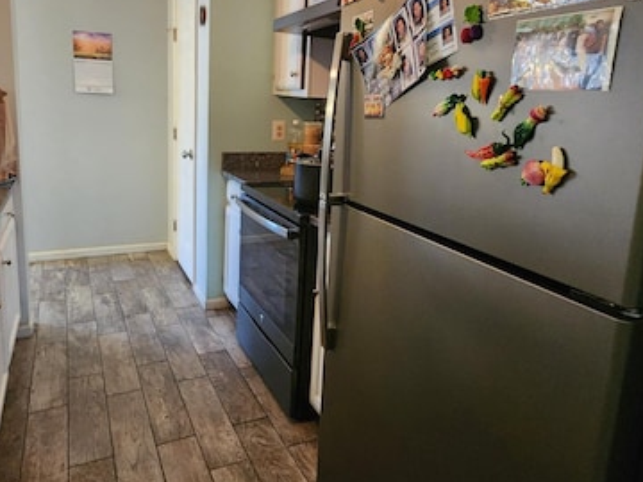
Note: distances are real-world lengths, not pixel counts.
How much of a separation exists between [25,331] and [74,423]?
910mm

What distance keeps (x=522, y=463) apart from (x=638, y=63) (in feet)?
2.13

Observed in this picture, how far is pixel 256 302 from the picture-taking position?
247 centimetres

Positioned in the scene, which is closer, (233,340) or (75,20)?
(233,340)

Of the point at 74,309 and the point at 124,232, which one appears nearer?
the point at 74,309

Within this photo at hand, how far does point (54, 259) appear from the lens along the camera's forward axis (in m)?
3.97

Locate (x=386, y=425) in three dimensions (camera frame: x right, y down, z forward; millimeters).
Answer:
(150, 433, 1199)

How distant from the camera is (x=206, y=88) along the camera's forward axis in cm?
275

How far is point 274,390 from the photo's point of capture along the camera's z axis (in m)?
2.31

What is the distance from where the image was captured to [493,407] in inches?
35.5

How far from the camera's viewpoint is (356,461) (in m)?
1.34

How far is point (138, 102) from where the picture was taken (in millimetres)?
3936

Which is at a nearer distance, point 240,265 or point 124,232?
point 240,265

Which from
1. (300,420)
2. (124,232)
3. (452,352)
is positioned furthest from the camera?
(124,232)

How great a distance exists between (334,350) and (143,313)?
81.5 inches

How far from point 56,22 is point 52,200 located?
142 centimetres

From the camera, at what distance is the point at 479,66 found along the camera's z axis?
0.84 metres

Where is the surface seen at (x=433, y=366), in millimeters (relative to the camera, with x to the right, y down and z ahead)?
(223, 252, 1026)

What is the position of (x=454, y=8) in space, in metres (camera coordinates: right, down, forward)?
(0.25, -0.44, 0.89)

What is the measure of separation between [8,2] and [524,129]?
8.36 feet

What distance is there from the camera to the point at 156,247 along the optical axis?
4.38m

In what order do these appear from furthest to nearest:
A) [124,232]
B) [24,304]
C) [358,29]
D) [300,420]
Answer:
[124,232] → [24,304] → [300,420] → [358,29]

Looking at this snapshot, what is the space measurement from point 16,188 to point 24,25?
5.91ft
